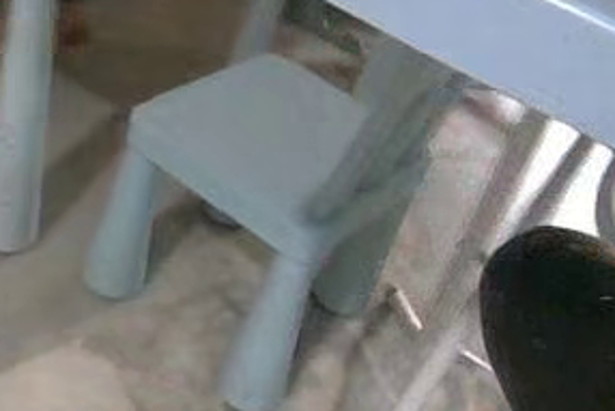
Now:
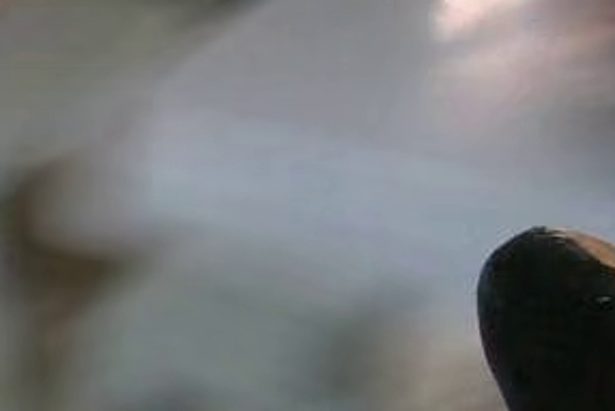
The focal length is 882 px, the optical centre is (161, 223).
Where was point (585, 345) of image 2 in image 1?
on the gripper
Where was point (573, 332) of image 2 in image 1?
on the gripper
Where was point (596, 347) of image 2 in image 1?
on the gripper
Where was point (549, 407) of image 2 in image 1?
on the gripper
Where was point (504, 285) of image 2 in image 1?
on the gripper
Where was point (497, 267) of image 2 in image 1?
on the gripper
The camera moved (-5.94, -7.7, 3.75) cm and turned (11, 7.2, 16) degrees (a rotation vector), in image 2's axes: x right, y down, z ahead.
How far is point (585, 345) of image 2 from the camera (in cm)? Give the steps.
Same point in image 1: it moves with the camera, so can't triangulate
Depth by eye: about 8.1 cm
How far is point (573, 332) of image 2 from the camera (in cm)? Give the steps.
Same point in image 1: it moves with the camera, so can't triangulate
Depth by eye: about 8.4 cm
